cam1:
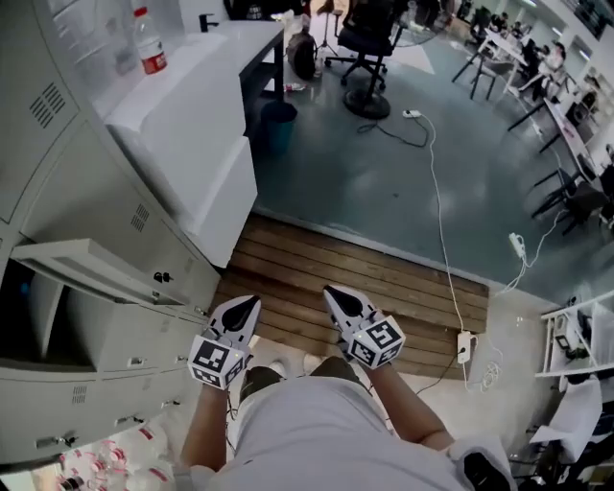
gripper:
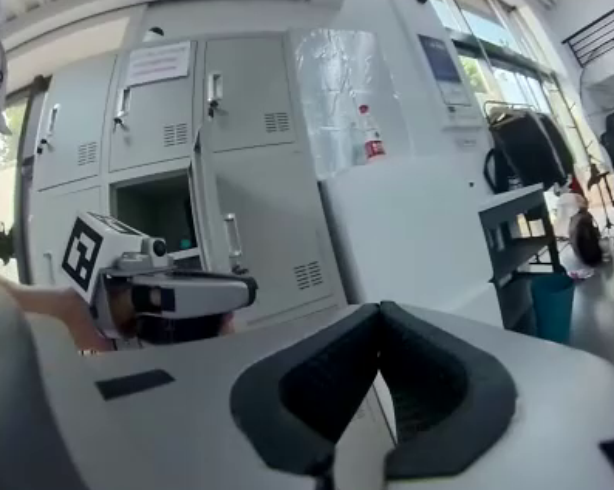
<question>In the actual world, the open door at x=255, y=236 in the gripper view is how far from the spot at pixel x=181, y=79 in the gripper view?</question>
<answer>approx. 52.4 centimeters</answer>
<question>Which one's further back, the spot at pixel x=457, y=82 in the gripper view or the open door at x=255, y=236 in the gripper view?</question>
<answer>the spot at pixel x=457, y=82 in the gripper view</answer>
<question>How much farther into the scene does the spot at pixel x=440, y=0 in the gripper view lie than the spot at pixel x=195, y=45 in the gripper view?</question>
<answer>approx. 90.2 centimeters</answer>
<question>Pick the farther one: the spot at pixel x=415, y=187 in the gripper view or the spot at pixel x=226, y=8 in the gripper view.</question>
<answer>the spot at pixel x=226, y=8 in the gripper view</answer>
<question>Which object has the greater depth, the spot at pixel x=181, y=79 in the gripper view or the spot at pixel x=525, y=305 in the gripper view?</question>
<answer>the spot at pixel x=525, y=305 in the gripper view</answer>
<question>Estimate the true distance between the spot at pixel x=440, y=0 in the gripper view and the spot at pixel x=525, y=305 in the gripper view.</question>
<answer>approx. 334.6 centimeters</answer>
